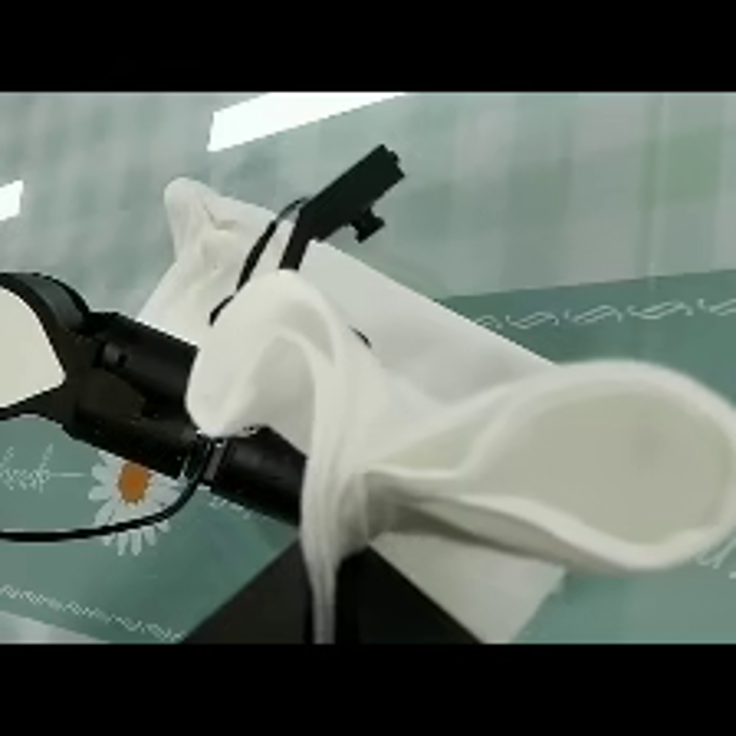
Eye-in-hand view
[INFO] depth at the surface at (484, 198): 47cm
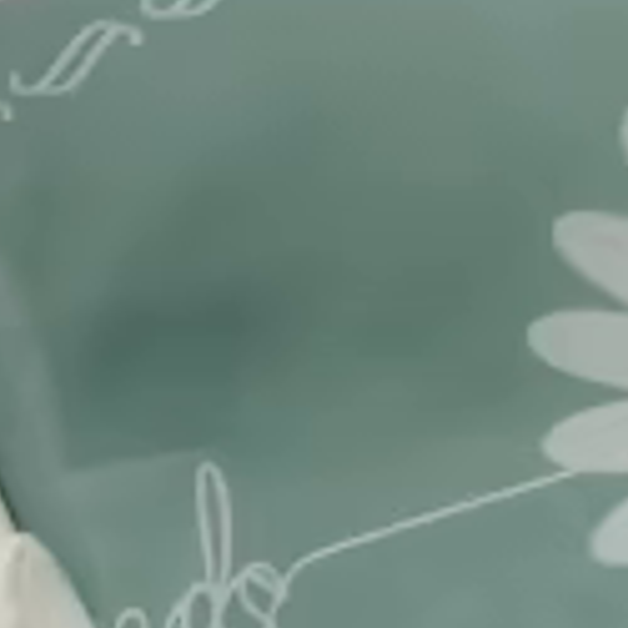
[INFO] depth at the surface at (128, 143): 25cm
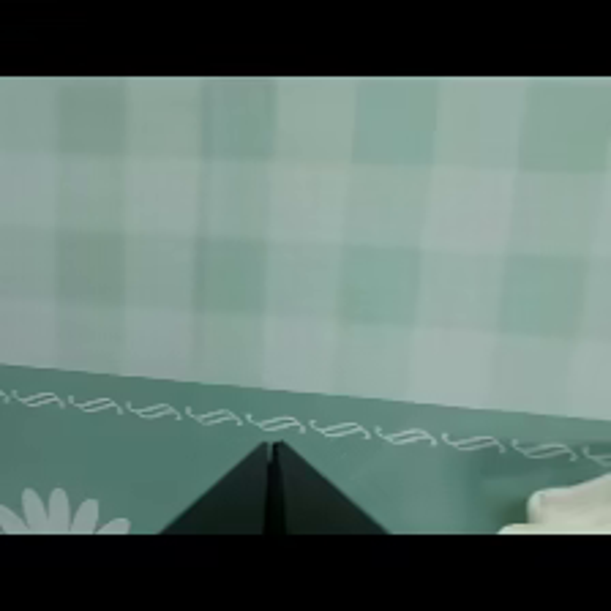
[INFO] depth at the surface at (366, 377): 35cm
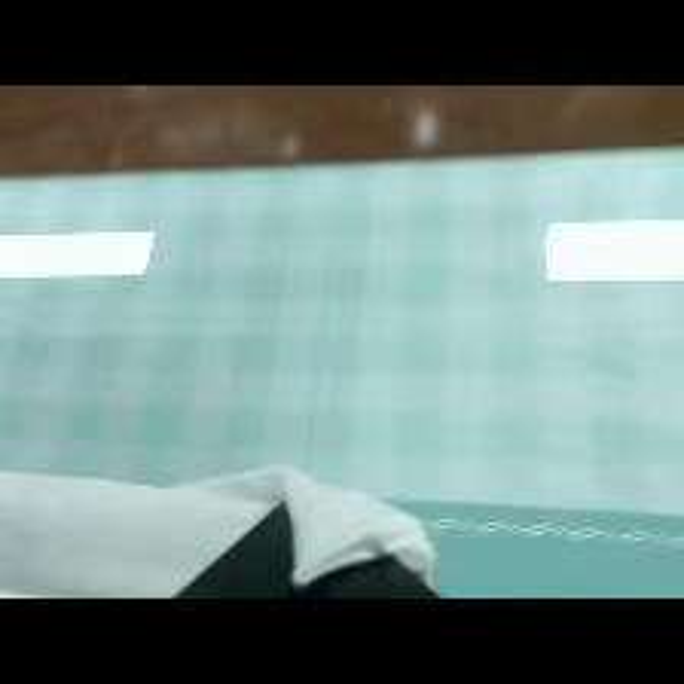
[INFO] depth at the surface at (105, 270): 73cm
